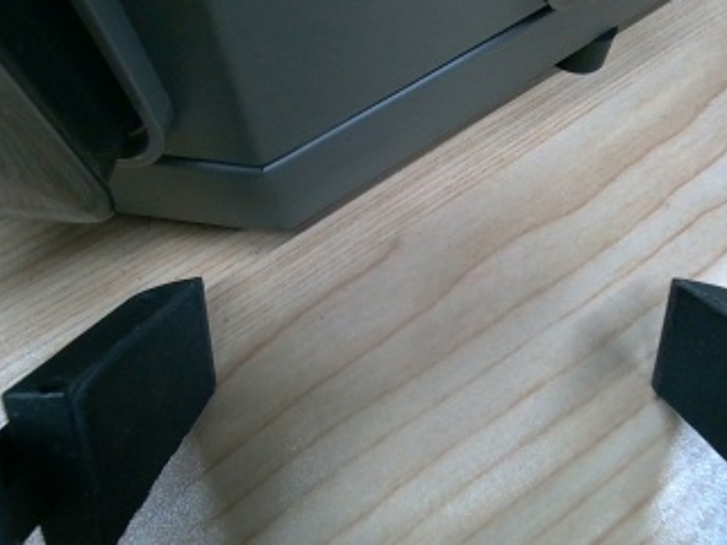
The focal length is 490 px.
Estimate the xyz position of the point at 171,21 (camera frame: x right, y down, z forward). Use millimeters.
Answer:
(-31, -40, 80)

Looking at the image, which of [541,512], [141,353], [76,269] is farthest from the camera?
[76,269]

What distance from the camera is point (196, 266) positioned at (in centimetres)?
13.6

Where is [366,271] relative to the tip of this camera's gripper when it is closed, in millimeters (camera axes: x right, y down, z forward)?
(-13, -8, 20)

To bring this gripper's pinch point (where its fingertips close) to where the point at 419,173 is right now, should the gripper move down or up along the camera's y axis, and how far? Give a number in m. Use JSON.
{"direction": "up", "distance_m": 0.037}

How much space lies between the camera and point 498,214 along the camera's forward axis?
139 mm

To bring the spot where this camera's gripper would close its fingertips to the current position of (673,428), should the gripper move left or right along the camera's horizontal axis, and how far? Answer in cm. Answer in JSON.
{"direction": "right", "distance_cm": 5.7}

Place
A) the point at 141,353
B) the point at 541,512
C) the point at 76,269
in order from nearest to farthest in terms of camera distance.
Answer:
the point at 141,353, the point at 541,512, the point at 76,269

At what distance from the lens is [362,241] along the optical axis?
0.137 metres

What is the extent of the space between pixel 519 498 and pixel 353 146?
89 millimetres

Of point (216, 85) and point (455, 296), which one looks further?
point (455, 296)

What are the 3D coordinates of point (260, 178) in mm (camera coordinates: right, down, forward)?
(-23, -21, 110)

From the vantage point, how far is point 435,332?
4.87 inches

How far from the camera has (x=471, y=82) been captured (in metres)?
0.131

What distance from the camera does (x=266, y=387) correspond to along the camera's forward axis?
0.392 feet

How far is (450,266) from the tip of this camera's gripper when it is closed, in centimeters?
2.3

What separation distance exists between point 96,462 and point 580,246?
0.121 m

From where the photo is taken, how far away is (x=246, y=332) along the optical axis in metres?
0.126

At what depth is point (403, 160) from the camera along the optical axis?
139 mm

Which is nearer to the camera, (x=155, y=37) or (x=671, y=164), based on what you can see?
(x=155, y=37)

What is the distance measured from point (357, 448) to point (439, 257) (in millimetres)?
54

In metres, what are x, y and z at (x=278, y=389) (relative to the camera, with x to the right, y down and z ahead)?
(-0.020, 0.028, 0.119)

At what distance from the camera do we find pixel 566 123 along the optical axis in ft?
0.506

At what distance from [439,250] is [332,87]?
0.053 m

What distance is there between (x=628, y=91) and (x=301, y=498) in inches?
6.22

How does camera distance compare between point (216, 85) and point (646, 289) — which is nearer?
point (216, 85)

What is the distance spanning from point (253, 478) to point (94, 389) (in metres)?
0.058
